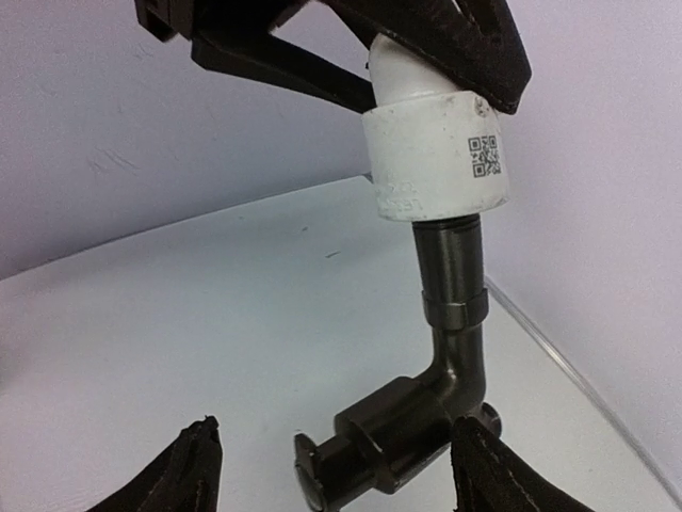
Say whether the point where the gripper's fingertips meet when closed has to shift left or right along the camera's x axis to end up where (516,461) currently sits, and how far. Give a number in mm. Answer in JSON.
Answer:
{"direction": "right", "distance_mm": 39}

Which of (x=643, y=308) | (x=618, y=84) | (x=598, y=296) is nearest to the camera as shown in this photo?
(x=618, y=84)

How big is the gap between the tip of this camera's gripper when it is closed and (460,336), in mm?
44

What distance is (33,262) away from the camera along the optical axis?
15.89 inches

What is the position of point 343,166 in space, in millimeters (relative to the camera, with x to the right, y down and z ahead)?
(20, -173, 697)

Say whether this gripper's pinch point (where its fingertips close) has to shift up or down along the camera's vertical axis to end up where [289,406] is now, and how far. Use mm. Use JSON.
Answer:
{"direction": "down", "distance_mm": 106}

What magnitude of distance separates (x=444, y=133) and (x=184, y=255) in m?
0.456

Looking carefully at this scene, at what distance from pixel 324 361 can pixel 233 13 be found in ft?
1.230

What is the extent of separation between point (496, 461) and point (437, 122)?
0.078 m

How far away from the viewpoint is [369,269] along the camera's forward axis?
53.3 cm

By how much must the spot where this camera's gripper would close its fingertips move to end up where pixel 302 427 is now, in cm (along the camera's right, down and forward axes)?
(-3.4, 12.3, 25.4)

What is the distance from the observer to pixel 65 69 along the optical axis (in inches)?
11.35

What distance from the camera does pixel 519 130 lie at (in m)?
0.477

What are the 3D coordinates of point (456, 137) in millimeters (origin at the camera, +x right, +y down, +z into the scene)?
(27, -27, 76)

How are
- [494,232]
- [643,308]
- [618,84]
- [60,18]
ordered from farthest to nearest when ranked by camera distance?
[494,232], [643,308], [618,84], [60,18]

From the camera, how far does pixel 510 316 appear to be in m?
0.539

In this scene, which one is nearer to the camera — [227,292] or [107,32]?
[107,32]

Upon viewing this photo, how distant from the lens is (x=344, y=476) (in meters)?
0.087

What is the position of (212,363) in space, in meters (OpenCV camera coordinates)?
(-0.132, 0.116, 0.375)

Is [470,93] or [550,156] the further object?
[550,156]

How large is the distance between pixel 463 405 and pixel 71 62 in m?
0.450

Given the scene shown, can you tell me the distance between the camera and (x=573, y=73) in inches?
14.91

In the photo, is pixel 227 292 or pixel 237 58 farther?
pixel 227 292

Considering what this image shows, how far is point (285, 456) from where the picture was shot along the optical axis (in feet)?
1.056

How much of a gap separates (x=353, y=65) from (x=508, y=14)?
0.525 m

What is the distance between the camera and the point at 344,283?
0.503 meters

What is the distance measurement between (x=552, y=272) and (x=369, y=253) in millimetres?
292
